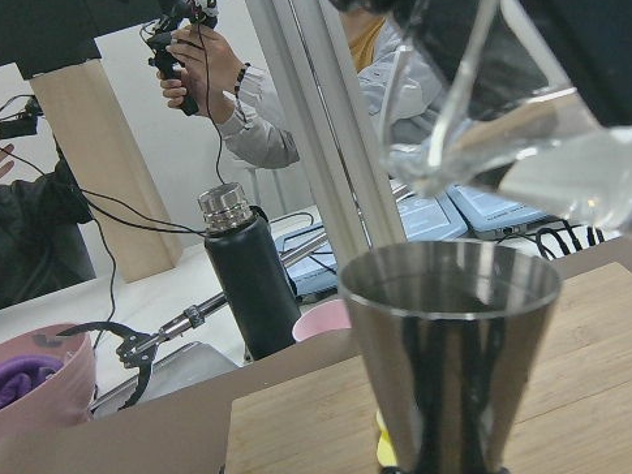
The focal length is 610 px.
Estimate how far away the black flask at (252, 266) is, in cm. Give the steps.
Actual span ≈ 6.6 cm
Opposite edges: (220, 280), (278, 256)
Apparent span = √((278 − 220)² + (280 − 256)²) = 63 px
Depth = focal length × actual span ÷ apparent span = 610 × 6.6 ÷ 63 = 63.9 cm
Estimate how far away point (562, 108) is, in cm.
16.0
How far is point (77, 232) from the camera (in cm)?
150.6
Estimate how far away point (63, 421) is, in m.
0.661
